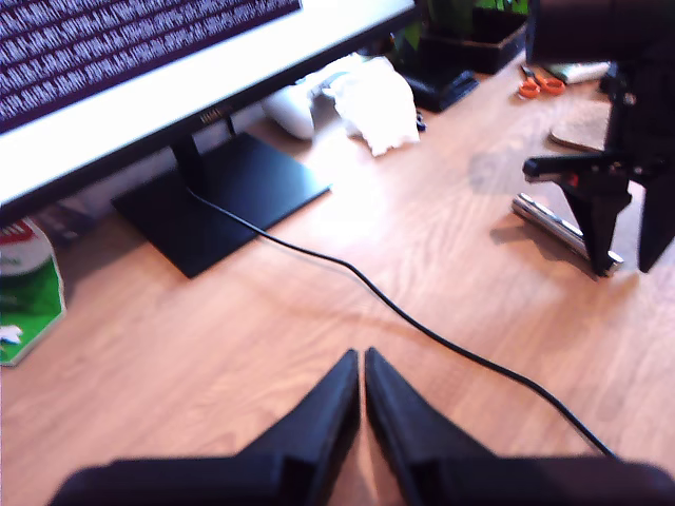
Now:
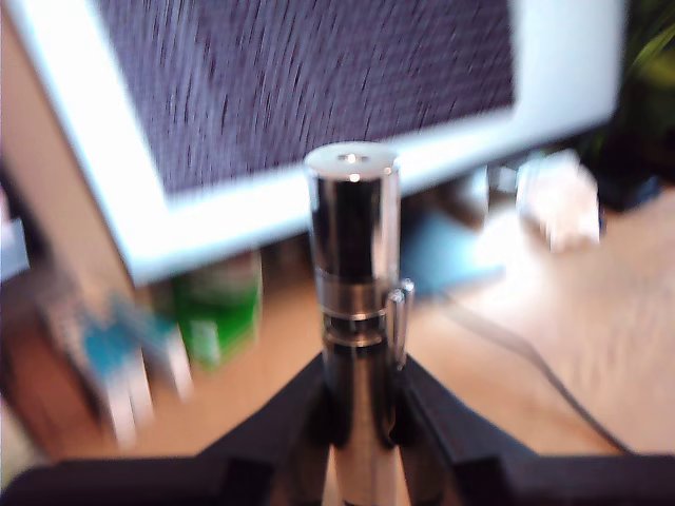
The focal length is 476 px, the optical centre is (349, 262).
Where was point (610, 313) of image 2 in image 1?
[427, 211]
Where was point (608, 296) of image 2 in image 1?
[426, 195]
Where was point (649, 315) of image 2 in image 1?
[461, 206]
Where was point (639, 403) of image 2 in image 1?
[451, 292]
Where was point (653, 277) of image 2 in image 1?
[466, 168]
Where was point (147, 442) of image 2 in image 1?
out of view
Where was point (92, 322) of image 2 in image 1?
out of view
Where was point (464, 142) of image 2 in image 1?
[248, 53]
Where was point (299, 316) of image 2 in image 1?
[116, 278]
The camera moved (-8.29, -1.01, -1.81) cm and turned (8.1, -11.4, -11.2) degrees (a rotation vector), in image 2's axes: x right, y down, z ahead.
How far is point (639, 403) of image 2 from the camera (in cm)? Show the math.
In image 1: (451, 292)
Lens distortion: small
Without the rotation = (451, 292) rotated by (-8.1, 11.4, 11.2) degrees = (543, 396)
Disparity in x = 543 - 639 = -96 px
Pixels from centre = 543 - 349 = 194 px
Depth = (focal length * move right - pixels from centre * move ahead) / disparity = (476 * (-8.29) - 194 * (-1.81)) / (-96) = (-3946.04 - (-351.14)) / (-96) = -3594.9 / (-96) = 37.4 cm
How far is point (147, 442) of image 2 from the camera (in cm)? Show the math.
In image 1: out of view, so can't triangulate
Depth by eye ≈ 40.3 cm
